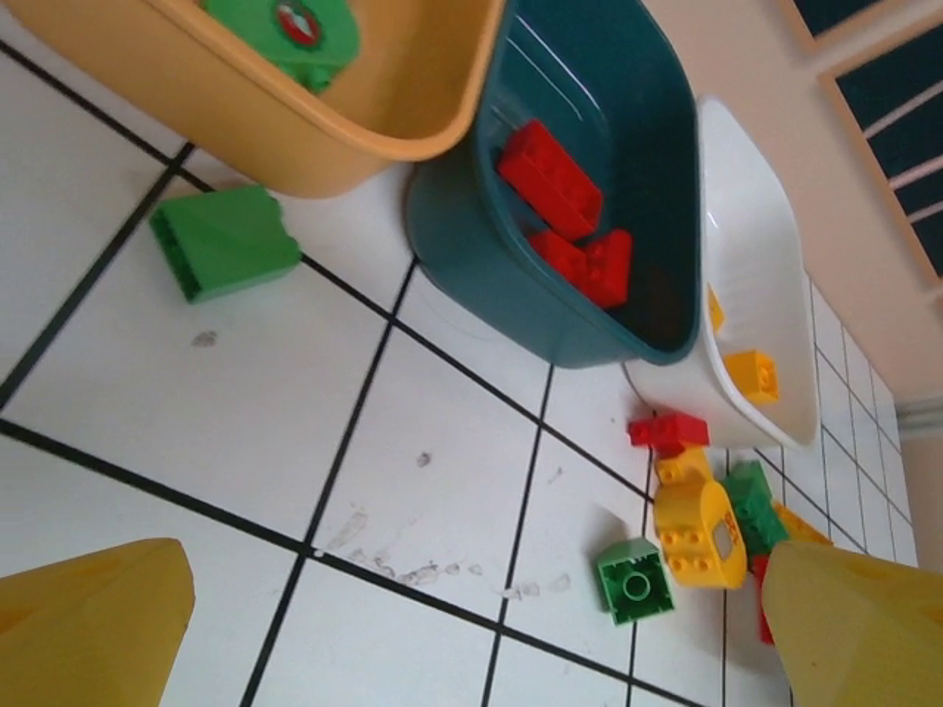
how wide the green block at (226,243) is, in millimeters?
41 mm.
